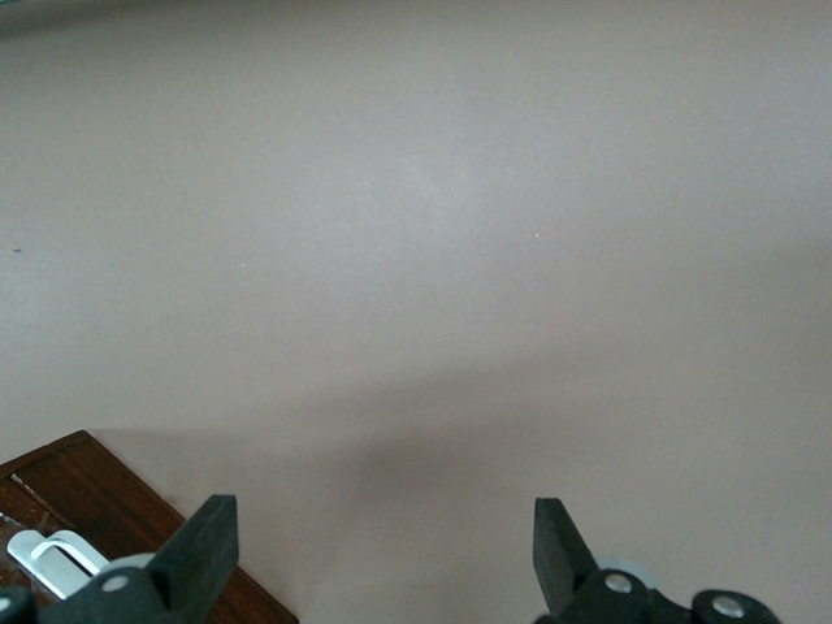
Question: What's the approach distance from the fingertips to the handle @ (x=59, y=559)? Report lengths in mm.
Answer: In the gripper's forward direction, the gap from the tips to the handle @ (x=59, y=559) measures 246 millimeters.

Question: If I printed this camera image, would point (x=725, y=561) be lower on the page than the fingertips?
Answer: Yes.

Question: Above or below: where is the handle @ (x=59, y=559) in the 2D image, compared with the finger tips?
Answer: In the 2D image, the handle @ (x=59, y=559) is below the finger tips.

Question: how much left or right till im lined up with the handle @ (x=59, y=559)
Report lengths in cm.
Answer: Lining my fingers up with the handle @ (x=59, y=559) takes a sideways move of 30.1 centimeters left.

